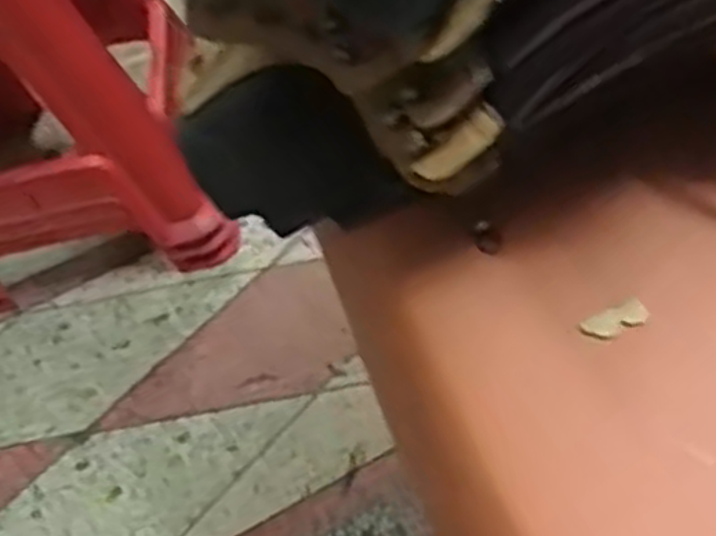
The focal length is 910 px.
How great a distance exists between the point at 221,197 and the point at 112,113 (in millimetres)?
1029

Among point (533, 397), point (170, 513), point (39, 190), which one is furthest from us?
point (39, 190)

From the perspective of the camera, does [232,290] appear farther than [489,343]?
Yes

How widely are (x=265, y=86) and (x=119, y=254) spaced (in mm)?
1316

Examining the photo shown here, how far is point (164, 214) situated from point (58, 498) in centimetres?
42.6

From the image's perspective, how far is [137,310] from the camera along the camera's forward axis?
1534mm

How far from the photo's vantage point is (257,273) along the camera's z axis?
60.07 inches

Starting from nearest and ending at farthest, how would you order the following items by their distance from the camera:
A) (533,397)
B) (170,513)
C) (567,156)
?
(533,397)
(567,156)
(170,513)

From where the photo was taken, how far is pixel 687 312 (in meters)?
0.307

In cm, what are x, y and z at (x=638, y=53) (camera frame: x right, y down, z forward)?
(8.9, -7.0, 28.5)

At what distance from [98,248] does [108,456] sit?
42.2cm

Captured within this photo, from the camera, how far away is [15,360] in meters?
1.535

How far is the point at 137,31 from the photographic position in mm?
1924

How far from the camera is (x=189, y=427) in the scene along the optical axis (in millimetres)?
1334

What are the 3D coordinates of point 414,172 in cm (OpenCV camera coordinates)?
(2.1, -3.2, 31.5)

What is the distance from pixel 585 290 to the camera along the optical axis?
324 millimetres

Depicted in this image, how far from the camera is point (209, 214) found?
149.1 cm

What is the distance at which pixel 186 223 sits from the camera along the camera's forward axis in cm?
150.8

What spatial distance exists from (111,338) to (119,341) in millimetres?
13

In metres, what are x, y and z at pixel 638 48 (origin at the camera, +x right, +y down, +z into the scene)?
(0.089, -0.071, 0.284)

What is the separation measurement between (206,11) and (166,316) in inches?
47.16

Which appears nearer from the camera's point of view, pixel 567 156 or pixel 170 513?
pixel 567 156

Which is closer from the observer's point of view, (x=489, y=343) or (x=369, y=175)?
(x=489, y=343)
